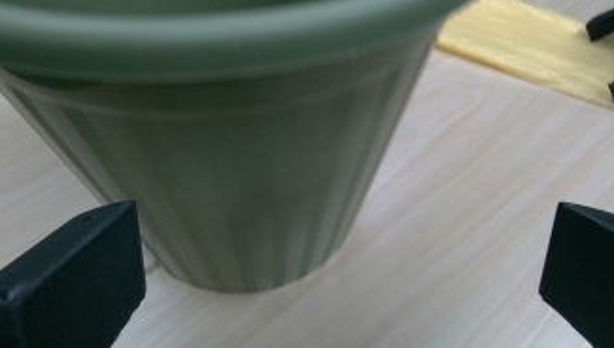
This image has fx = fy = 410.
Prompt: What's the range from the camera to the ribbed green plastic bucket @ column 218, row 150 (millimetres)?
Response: Depth: 122 mm.

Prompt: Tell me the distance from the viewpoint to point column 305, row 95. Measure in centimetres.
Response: 11.0 cm, roughly.

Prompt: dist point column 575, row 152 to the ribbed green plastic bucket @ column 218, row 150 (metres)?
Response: Around 0.318 m.

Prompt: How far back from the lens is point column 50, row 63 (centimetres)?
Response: I'd estimate 8.6 cm.

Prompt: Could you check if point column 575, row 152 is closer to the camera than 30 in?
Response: yes

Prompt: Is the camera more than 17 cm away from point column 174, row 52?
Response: no

